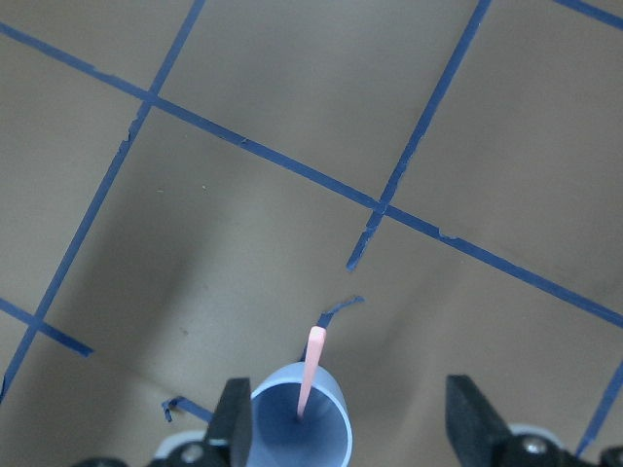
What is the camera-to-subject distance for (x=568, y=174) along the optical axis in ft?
1.290

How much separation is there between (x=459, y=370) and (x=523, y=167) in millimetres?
185

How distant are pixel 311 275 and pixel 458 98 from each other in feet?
0.675

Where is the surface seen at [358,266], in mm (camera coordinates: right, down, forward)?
(40, 29, 404)

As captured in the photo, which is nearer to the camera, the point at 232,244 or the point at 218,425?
the point at 218,425

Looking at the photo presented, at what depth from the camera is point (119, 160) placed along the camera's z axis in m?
0.429

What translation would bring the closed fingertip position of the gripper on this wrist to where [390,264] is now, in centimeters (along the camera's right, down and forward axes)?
(5.7, -3.0, 24.2)

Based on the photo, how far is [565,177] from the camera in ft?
1.291

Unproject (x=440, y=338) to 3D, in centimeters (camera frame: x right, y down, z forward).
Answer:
(11.0, 9.1, 39.4)

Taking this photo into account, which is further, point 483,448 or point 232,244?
point 232,244

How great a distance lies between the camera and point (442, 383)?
1.286 ft

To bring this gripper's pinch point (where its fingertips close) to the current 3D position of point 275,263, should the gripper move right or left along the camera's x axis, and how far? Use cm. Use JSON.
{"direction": "left", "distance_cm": 4.6}

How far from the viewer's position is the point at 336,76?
0.416 meters

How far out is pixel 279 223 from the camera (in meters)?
0.413

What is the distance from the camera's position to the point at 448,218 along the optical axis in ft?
1.313

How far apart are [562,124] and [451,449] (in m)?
0.299

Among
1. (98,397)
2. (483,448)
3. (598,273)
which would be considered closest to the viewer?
(483,448)

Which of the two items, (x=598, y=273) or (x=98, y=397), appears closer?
(x=598, y=273)

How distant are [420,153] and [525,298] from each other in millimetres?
155

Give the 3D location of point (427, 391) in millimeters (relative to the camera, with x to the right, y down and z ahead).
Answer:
(99, 137, 393)

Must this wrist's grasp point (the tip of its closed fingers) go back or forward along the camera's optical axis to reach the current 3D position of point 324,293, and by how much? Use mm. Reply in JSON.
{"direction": "forward", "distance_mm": 245}

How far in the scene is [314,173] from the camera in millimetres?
412

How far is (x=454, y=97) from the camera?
0.406 meters

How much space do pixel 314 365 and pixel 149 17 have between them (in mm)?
359

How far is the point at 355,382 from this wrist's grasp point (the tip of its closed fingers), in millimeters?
251

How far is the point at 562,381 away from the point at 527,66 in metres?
0.276

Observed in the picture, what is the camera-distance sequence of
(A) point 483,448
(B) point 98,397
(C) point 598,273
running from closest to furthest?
(A) point 483,448 → (C) point 598,273 → (B) point 98,397
